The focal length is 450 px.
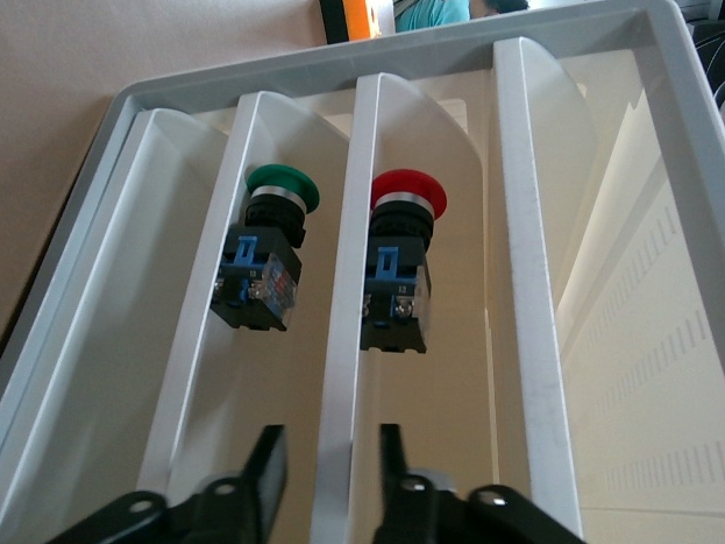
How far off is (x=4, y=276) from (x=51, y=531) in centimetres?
10.9

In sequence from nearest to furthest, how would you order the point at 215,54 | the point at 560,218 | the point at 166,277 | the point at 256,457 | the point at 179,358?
1. the point at 256,457
2. the point at 179,358
3. the point at 166,277
4. the point at 560,218
5. the point at 215,54

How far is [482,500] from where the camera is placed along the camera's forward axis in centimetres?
10.7

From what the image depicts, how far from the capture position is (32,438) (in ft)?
0.594

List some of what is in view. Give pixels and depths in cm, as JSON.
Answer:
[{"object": "drawer tray", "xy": [370, 61], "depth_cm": 22.8}, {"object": "green-capped button", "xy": [283, 191], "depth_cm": 22.2}, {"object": "red-capped button", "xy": [407, 196], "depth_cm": 20.3}]

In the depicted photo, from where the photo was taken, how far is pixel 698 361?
179 mm

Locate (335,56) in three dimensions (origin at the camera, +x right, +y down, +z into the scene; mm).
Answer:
(-14, -109, 229)

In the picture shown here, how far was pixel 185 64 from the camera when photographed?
0.324 metres

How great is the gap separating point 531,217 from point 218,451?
155 millimetres

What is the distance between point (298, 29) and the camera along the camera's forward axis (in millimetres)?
538

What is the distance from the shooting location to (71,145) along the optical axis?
23.0 cm

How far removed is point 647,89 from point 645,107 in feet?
0.044

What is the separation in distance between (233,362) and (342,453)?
0.251ft

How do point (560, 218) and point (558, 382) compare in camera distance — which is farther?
point (560, 218)

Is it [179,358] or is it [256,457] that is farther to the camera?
[179,358]

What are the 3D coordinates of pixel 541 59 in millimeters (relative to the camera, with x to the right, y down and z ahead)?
(85, -100, 213)

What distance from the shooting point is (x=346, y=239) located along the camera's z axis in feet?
0.613

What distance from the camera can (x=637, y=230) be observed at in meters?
0.230
